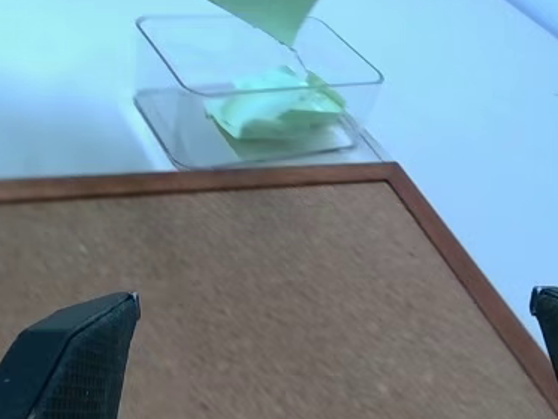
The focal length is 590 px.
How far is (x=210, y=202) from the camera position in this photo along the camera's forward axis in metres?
0.33

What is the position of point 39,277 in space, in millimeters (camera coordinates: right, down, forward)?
(-109, 31, 265)

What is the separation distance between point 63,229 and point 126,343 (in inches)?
8.35

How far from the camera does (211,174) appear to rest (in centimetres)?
34.9

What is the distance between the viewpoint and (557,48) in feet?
2.34

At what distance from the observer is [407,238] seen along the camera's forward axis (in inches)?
13.70

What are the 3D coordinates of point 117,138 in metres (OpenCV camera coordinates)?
(-0.104, -0.046, 0.385)

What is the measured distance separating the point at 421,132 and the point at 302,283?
220mm

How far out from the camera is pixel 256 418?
0.23 metres

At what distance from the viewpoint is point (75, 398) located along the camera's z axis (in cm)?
7.2

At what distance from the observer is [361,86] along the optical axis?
40.8 centimetres

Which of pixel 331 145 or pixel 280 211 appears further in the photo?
pixel 331 145

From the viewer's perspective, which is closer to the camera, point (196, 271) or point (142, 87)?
point (196, 271)

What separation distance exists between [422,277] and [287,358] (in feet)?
0.34

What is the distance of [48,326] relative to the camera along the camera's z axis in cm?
8.0

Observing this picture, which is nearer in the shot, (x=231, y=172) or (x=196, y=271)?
(x=196, y=271)

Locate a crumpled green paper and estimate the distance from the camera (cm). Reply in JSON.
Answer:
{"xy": [279, 106], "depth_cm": 38.5}

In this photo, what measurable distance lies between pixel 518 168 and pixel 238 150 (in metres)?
0.23
